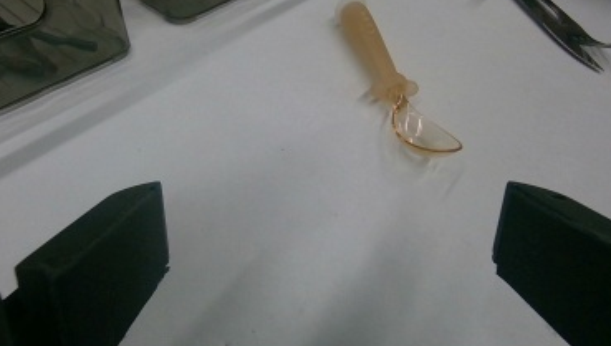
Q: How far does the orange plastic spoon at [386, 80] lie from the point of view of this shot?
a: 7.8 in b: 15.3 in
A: a
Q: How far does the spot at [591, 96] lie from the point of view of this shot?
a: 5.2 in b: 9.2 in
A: b
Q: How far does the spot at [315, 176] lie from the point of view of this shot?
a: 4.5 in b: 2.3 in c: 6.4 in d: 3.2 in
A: c
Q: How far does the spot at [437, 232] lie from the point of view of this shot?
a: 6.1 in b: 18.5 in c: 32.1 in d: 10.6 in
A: a
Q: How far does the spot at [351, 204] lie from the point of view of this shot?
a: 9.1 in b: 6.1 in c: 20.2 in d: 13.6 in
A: b
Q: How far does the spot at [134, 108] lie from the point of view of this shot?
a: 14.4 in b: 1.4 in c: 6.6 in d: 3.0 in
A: c
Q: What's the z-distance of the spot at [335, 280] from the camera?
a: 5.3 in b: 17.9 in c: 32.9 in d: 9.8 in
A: a
